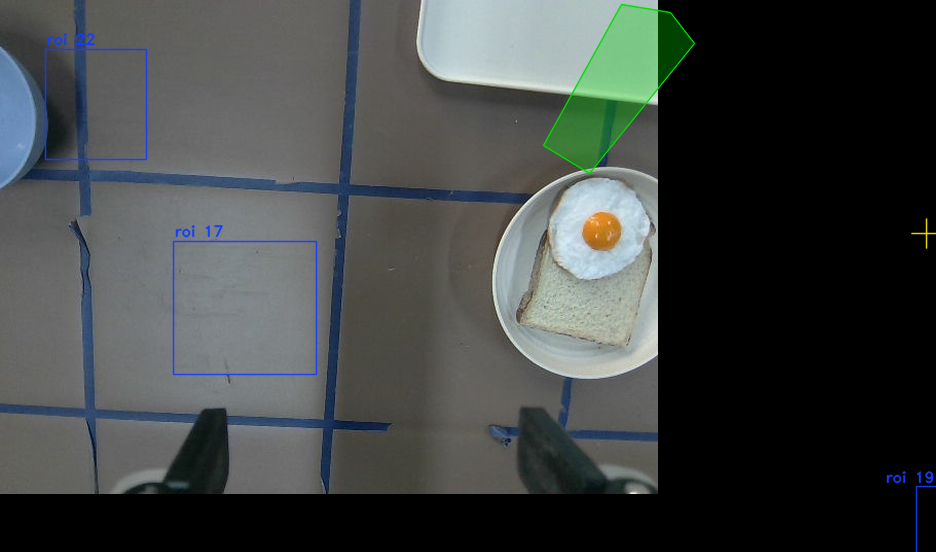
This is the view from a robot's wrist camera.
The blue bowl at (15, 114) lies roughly 42.8 centimetres from the fingertips.
